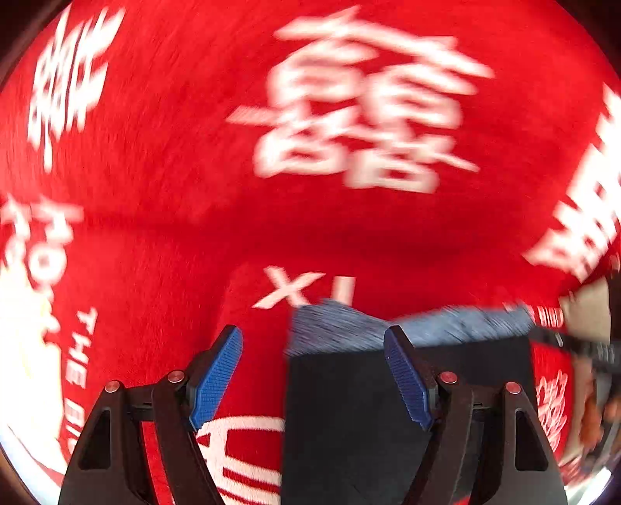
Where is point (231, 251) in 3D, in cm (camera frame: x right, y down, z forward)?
(-10.3, -1.6, 29.9)

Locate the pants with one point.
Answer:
(388, 408)

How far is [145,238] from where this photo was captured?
28.6 cm

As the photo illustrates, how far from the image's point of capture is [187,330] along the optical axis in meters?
0.246

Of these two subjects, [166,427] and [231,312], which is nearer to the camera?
[166,427]

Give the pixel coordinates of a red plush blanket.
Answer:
(155, 175)

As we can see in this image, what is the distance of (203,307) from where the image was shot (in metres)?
0.262

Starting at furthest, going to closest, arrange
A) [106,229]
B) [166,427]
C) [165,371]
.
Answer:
[106,229] > [165,371] > [166,427]

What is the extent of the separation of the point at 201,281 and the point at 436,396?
10.90 inches

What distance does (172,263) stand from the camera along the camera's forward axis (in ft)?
0.913

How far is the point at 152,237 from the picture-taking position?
28.8 centimetres

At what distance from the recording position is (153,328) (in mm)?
236

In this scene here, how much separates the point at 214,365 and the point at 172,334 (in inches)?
8.21

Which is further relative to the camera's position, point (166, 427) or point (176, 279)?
point (176, 279)

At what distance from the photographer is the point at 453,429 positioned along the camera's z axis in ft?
0.149

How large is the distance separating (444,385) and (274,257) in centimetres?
25.5

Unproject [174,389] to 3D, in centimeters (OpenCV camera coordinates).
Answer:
(-4.5, 4.2, 6.2)

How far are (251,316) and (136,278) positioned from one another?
172 mm

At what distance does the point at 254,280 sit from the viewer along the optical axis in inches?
11.06
